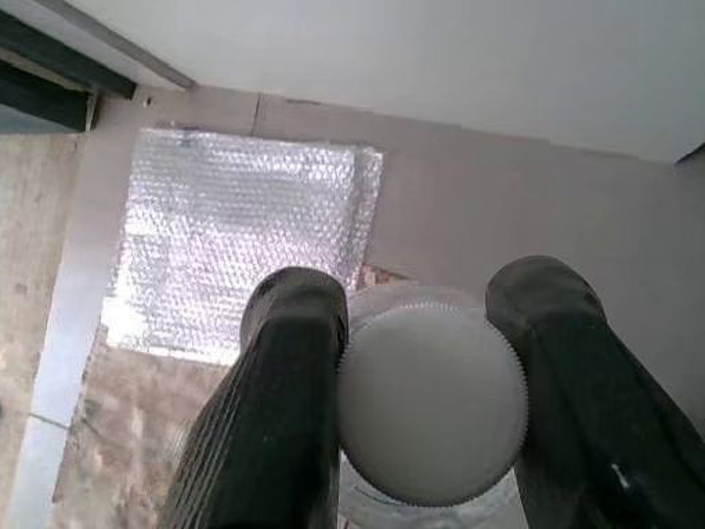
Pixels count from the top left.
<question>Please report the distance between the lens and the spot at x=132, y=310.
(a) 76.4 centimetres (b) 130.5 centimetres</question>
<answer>a</answer>
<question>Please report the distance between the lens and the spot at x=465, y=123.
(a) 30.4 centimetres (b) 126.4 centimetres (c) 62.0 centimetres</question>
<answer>c</answer>
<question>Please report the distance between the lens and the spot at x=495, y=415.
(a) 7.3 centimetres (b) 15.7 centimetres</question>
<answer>a</answer>
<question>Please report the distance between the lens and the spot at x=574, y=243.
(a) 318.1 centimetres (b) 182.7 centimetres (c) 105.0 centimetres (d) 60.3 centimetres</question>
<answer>d</answer>
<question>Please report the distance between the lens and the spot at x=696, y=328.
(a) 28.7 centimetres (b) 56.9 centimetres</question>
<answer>b</answer>
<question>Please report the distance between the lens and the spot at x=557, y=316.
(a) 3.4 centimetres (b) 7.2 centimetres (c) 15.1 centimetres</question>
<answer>b</answer>
